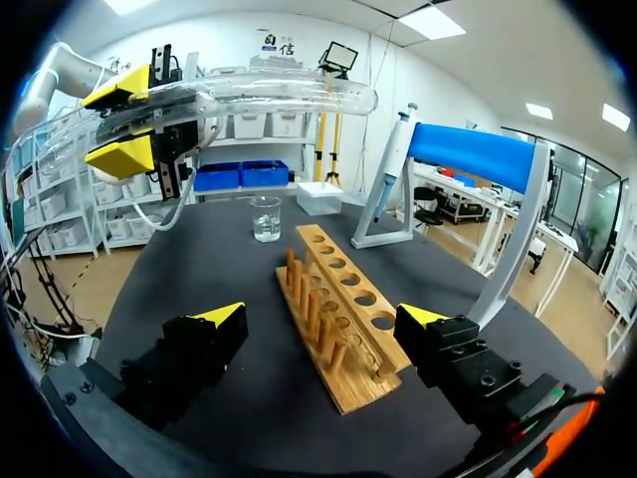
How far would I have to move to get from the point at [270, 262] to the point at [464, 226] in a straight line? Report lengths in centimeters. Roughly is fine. ~336 cm.
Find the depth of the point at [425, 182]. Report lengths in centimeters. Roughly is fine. ~310 cm.
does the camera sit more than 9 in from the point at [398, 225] Yes.
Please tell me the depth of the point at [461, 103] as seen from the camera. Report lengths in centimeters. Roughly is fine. ~280 cm.
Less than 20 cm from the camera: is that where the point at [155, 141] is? Yes.
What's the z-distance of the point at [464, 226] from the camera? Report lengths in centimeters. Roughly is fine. ~278 cm.
